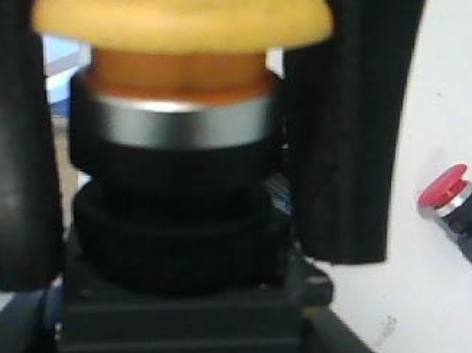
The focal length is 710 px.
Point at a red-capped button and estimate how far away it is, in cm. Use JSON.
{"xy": [449, 185], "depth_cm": 44.7}
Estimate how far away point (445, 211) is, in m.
0.45
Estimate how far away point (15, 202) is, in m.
0.09
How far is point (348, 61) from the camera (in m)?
0.09
